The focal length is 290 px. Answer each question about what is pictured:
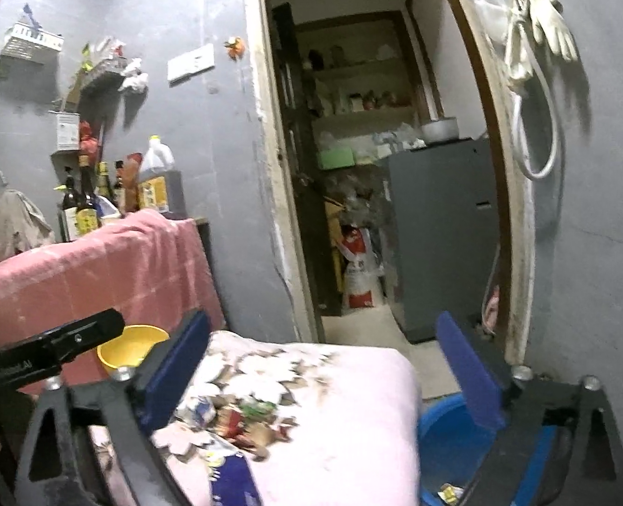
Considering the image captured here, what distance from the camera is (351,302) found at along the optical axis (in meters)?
1.750

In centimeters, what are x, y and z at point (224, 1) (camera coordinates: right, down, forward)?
(-30.1, -83.0, 64.9)

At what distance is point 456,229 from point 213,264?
0.932 metres

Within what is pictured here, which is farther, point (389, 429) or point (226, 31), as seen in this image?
point (226, 31)

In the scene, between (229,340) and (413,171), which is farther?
(413,171)

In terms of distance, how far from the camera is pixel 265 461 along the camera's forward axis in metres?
0.240

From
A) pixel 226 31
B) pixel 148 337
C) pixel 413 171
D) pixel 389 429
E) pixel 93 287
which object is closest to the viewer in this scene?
pixel 389 429

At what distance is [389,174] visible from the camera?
1.074 meters

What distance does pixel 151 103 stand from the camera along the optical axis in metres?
0.760

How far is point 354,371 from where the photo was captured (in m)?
0.368

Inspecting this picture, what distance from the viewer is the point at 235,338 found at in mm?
508

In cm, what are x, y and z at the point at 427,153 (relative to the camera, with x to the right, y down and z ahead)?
(46.0, -39.1, 102.5)

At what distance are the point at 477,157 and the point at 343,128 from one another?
1155mm

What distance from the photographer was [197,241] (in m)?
0.722

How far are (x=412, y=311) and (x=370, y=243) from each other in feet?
1.958

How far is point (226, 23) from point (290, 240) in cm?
74.2

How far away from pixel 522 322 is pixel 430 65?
5.468 ft

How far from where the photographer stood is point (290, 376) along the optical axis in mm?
369

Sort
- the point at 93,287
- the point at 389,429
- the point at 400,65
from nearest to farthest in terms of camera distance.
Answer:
the point at 389,429 < the point at 93,287 < the point at 400,65

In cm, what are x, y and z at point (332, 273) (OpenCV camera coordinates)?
(12.1, 11.9, 167.4)

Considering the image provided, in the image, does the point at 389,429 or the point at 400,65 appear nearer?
the point at 389,429

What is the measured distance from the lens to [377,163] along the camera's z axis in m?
1.272

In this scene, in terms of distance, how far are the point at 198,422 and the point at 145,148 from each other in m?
0.854
